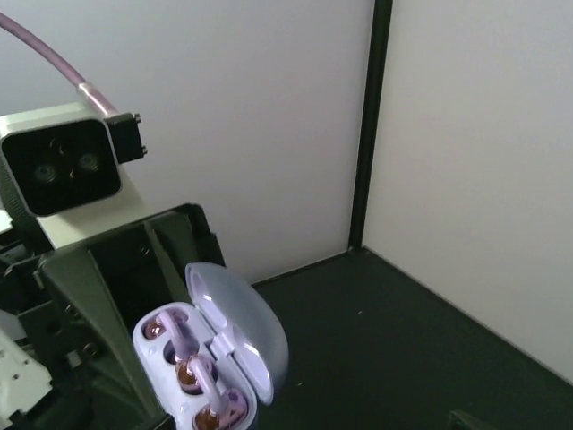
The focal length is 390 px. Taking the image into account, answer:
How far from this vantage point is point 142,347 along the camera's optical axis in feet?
0.492

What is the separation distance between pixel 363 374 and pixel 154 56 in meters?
0.653

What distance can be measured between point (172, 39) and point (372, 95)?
479mm

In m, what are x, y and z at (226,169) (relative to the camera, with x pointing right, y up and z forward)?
(-0.124, 0.095, 0.822)

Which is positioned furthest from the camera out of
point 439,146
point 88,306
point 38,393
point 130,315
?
point 439,146

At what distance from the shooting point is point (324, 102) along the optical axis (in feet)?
2.914

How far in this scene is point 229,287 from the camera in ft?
0.476

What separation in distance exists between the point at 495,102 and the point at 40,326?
0.751 metres

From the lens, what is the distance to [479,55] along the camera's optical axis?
0.693 meters

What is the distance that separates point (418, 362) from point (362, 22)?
28.41 inches

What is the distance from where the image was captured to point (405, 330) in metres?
0.771

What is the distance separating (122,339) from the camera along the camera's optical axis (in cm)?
16.0

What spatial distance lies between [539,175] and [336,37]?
494 mm

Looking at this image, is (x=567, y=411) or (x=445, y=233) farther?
(x=445, y=233)

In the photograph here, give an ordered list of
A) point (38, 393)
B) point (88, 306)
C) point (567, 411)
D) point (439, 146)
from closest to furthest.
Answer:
point (88, 306)
point (38, 393)
point (567, 411)
point (439, 146)

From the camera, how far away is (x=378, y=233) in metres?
1.043

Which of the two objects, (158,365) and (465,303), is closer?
(158,365)

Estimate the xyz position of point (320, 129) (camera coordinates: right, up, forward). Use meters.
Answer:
(0.082, 0.201, 0.913)

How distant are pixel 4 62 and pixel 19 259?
1.456 ft

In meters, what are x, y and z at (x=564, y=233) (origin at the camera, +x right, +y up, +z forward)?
(0.472, -0.031, 0.634)

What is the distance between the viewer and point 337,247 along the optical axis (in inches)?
43.54

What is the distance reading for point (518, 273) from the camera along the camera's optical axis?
721mm

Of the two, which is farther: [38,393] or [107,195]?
[38,393]
